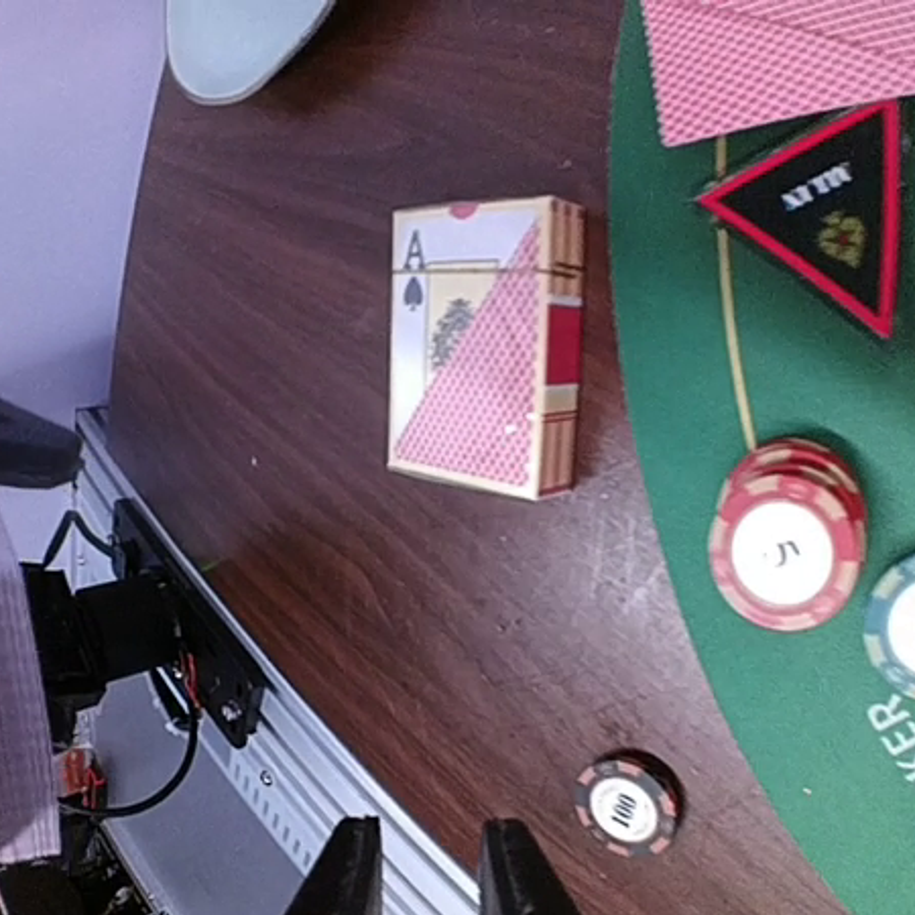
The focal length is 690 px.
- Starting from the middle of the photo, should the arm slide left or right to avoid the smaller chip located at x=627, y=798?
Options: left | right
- left
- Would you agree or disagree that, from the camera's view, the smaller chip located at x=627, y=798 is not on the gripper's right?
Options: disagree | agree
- disagree
